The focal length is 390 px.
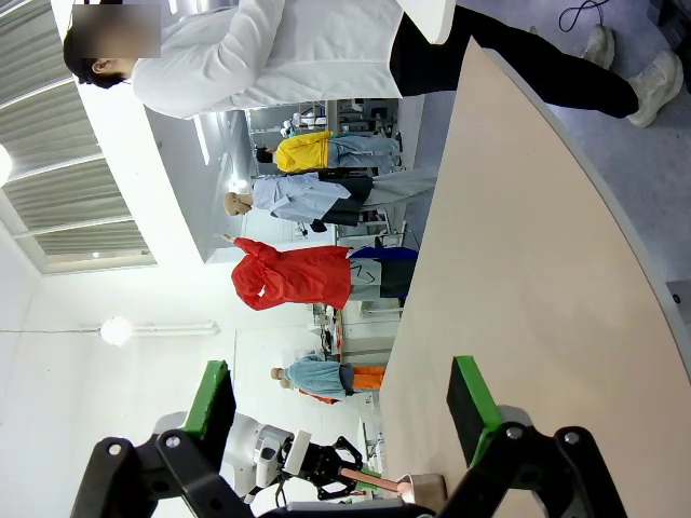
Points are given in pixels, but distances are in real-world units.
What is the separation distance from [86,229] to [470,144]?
4806mm

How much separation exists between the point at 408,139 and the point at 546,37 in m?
2.506

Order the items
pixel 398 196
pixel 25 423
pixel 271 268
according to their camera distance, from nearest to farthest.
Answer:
pixel 398 196 < pixel 271 268 < pixel 25 423

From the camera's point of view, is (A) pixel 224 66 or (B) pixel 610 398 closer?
(B) pixel 610 398

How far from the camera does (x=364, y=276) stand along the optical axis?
268.6 centimetres

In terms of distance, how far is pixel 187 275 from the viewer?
4.626 metres

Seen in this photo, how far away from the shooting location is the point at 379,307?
4858mm

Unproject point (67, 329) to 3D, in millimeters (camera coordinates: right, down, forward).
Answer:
(-3642, 829, 4146)

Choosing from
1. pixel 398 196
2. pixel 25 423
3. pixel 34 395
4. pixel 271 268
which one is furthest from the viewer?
pixel 34 395

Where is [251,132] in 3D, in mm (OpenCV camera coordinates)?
(-1307, -1828, 5027)

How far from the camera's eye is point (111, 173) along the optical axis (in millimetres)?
3157

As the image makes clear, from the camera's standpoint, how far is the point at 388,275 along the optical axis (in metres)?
2.553

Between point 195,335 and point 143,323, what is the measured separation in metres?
0.749

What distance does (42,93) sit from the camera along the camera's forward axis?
8.256 ft

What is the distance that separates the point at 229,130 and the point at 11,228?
309.8 cm

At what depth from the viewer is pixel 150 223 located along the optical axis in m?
3.764

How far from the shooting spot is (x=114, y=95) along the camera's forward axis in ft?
8.309

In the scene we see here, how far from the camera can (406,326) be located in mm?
817

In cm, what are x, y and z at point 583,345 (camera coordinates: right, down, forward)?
(16.7, 5.6, 23.7)

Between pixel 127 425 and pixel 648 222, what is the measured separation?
16.436 feet

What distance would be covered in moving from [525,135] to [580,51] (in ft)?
4.158

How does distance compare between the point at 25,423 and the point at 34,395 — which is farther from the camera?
the point at 34,395

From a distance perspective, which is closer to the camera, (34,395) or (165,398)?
(34,395)
